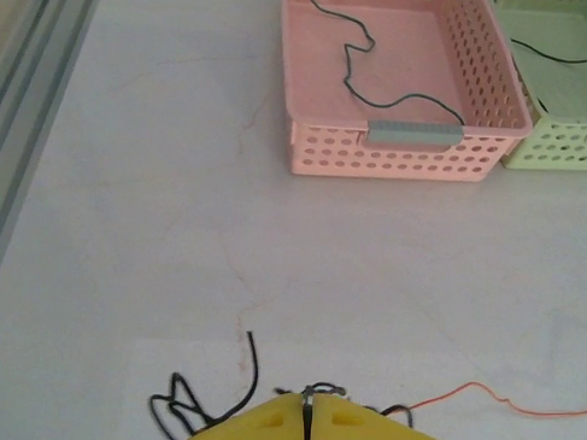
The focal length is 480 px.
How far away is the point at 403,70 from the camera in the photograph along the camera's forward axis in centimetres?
53.8

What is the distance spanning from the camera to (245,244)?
0.41 meters

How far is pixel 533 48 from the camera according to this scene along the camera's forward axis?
580mm

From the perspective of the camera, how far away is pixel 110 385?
33.5cm

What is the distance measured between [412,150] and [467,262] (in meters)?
0.11

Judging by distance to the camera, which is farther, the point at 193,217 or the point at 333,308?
the point at 193,217

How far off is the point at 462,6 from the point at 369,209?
0.28m

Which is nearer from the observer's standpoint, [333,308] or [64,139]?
[333,308]

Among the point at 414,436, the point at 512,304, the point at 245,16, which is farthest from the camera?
the point at 245,16

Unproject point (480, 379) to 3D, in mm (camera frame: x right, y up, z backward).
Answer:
(146, -124, -359)

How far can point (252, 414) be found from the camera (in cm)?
8.1

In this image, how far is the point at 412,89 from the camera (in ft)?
1.71

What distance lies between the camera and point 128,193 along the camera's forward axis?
16.71 inches

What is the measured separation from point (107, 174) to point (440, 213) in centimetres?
30.7

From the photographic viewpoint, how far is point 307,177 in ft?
1.48

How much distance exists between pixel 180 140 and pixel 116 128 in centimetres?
6.3

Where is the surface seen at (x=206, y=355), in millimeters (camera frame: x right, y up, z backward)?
(-65, -102, -353)

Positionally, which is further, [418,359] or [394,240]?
[394,240]

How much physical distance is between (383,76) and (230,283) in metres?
0.30

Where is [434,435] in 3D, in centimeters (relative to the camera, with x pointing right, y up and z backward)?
(10.3, -15.7, -33.4)

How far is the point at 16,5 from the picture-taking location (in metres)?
0.58

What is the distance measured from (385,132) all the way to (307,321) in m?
0.16

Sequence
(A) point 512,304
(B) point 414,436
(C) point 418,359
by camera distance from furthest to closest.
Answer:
(A) point 512,304 → (C) point 418,359 → (B) point 414,436
